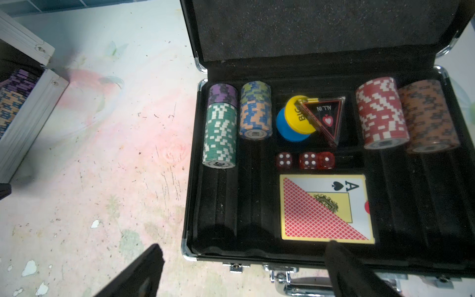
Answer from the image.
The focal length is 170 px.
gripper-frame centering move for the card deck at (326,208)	right by 8.9 centimetres, down by 4.1 centimetres
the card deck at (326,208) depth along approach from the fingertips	7.0 centimetres
